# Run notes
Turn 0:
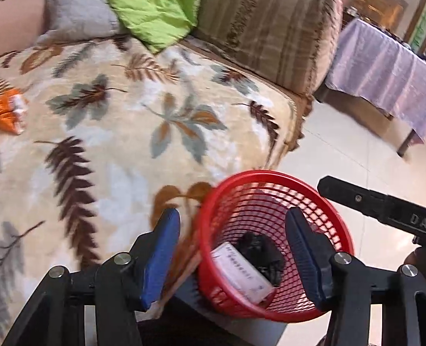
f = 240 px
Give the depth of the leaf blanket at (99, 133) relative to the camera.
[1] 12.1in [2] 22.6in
[1] 12.1in
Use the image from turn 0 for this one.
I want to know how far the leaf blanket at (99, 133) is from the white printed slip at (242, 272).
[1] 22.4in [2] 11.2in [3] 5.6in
[2] 11.2in
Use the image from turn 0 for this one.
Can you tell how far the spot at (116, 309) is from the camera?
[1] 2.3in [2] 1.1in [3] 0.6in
[1] 2.3in
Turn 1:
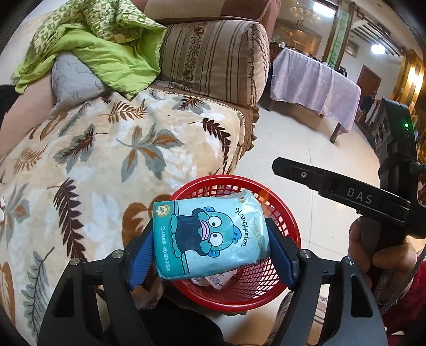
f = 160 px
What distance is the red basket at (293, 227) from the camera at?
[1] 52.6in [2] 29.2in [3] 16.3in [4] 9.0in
[4] 9.0in
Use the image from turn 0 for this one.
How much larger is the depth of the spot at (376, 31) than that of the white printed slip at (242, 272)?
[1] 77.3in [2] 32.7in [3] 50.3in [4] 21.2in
[2] 32.7in
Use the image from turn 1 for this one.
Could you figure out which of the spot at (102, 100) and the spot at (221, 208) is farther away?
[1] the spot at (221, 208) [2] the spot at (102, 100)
[2] the spot at (102, 100)
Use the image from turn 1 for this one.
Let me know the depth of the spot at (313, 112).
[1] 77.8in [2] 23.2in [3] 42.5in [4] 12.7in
[1] 77.8in
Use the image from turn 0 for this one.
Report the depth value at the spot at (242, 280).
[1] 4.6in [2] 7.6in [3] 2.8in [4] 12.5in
[4] 12.5in
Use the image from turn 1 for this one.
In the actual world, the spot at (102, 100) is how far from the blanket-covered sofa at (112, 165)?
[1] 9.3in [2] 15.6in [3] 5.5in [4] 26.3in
[2] 15.6in
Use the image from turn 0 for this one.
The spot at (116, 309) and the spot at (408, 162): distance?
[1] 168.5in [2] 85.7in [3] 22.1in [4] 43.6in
[2] 85.7in
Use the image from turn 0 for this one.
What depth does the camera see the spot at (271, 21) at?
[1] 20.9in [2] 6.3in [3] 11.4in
[1] 20.9in
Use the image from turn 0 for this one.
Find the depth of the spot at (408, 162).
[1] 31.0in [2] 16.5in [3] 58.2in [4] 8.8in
[3] 58.2in
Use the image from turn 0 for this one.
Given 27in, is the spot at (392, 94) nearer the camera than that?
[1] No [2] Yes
[1] No
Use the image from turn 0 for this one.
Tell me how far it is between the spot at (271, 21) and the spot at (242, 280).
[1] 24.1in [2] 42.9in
[1] 24.1in
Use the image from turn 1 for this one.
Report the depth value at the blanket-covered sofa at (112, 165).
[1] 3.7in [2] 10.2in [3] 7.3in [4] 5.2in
[2] 10.2in
